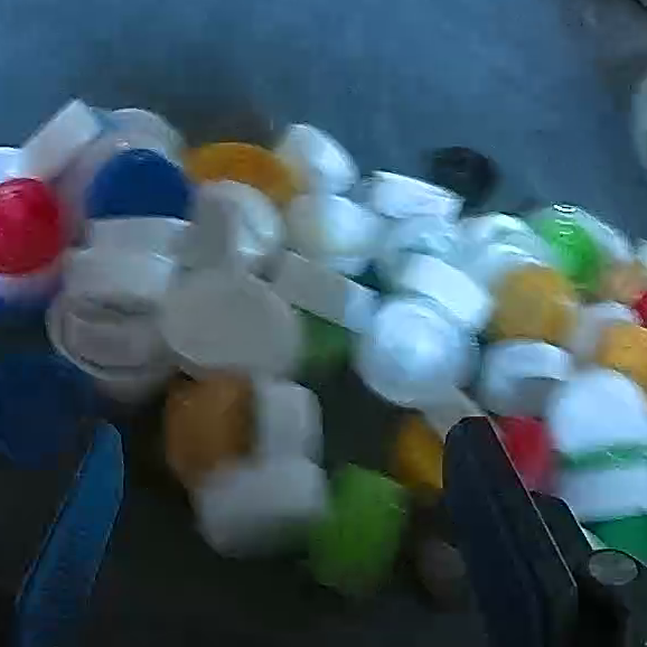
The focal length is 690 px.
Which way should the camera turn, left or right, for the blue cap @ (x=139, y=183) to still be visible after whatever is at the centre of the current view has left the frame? left
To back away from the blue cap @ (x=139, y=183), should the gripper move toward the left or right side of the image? right
